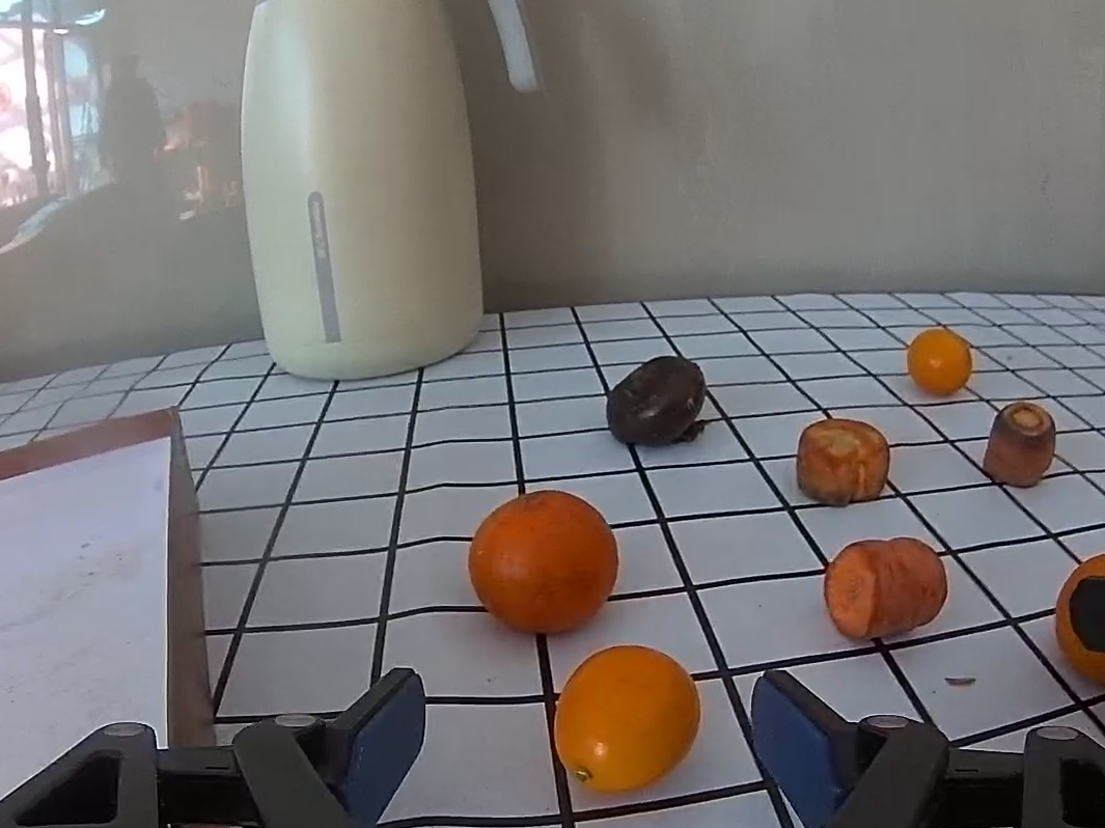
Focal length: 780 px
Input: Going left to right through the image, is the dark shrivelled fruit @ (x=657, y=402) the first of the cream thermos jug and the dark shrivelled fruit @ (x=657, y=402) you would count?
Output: no
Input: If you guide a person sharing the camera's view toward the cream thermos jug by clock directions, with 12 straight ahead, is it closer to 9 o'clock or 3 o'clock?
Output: 9 o'clock
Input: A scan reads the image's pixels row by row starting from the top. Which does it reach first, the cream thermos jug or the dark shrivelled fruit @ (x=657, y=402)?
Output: the cream thermos jug
